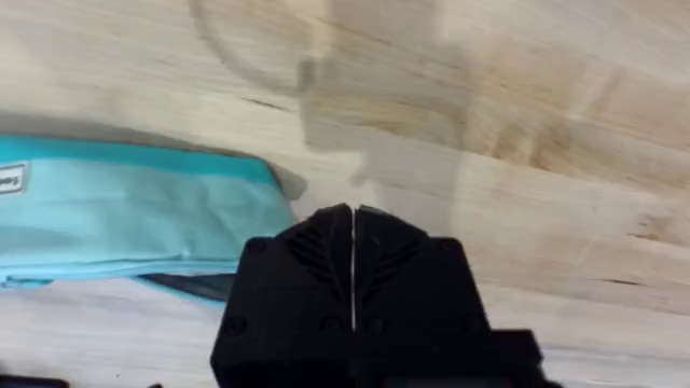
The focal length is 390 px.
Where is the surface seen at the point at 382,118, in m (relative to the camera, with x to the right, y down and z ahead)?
(0.024, -0.052, 0.290)

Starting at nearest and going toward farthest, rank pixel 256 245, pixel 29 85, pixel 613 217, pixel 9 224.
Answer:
pixel 256 245, pixel 9 224, pixel 29 85, pixel 613 217

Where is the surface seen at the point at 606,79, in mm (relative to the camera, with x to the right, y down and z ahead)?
(186, -79, 285)

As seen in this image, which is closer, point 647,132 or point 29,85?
point 29,85

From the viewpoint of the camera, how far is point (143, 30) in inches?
9.66

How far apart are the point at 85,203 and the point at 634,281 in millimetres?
498

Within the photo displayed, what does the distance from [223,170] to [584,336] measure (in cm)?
45.1

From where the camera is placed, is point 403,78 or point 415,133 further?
point 415,133

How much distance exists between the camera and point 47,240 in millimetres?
211

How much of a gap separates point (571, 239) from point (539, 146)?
0.119 meters

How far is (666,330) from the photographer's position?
0.469 m

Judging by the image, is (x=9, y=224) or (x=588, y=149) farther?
(x=588, y=149)

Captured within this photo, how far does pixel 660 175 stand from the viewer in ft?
1.108

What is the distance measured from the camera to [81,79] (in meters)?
0.259

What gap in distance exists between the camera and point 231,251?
23.8cm

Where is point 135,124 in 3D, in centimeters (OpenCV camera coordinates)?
(-15.2, -4.5, 27.9)

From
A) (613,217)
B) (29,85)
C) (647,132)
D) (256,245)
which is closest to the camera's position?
(256,245)

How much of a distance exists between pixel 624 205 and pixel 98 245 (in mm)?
408

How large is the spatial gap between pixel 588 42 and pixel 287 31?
0.203 meters

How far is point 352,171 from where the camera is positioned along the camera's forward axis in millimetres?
314

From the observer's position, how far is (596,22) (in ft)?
0.859

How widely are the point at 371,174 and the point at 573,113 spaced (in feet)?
0.522

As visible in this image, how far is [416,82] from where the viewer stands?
277 mm
